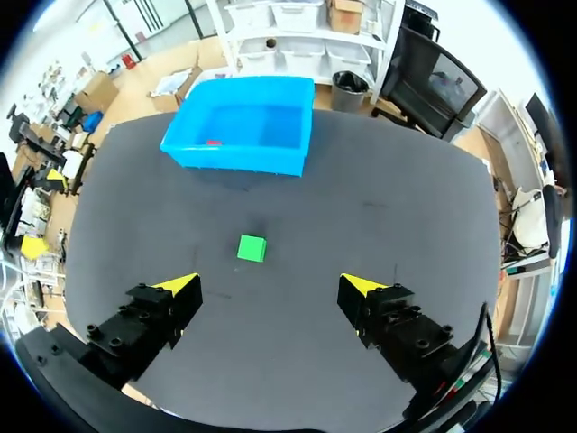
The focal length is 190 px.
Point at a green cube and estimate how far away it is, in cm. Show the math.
Pixel: (251, 247)
Opposite edges: (238, 246), (265, 251)
Span in the image = √((265 - 238)² + (251 - 246)²) = 27 px
Actual span ≈ 3.4 cm
Distance from the camera = focal length · actual span / span in the image = 190 · 3.4 / 27 = 23.9 cm
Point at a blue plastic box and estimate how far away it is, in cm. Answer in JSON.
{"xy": [249, 122], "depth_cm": 32.5}
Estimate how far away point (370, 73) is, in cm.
105.3
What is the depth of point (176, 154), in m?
0.263
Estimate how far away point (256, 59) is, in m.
1.036
